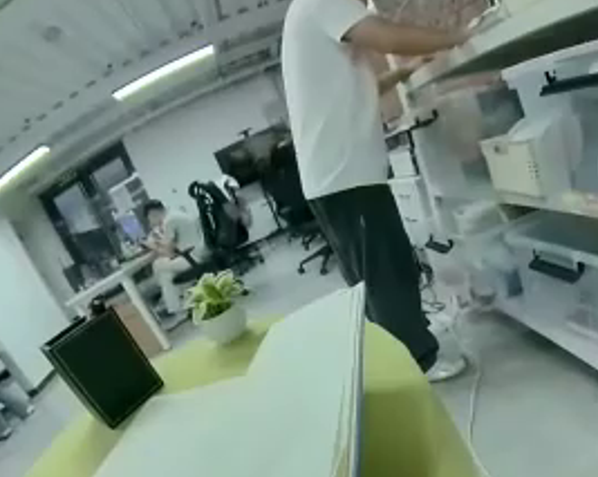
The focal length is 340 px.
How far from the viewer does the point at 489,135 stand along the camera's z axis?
0.978 m

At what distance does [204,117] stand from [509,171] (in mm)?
4839

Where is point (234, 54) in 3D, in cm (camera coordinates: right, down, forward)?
(-86.5, -244.7, 450.9)

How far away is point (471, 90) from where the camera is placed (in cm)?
93.9

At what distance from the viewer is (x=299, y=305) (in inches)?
93.75

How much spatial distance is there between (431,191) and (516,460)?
42.20 inches

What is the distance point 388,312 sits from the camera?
3.338 feet

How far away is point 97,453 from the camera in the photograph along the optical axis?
11.40 inches

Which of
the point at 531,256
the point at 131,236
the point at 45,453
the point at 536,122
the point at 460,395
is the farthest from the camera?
the point at 131,236

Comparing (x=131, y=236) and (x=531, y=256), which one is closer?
(x=531, y=256)

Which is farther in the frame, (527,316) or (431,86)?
(431,86)

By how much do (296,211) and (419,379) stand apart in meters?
2.829

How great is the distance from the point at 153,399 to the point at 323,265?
2552 mm

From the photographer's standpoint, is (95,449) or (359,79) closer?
(95,449)

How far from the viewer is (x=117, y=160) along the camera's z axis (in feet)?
16.277

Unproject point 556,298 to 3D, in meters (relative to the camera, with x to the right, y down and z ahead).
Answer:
(0.759, 0.134, 0.828)

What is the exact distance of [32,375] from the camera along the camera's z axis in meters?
3.477

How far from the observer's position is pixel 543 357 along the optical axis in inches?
37.40

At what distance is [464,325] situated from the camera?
1.329 m

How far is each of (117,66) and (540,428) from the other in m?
4.798

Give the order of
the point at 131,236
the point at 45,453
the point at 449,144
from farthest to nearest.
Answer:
1. the point at 131,236
2. the point at 449,144
3. the point at 45,453

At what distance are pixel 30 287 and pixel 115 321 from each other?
5.344 meters

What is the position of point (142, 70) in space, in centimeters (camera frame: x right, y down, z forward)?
(-182.2, -204.3, 391.6)
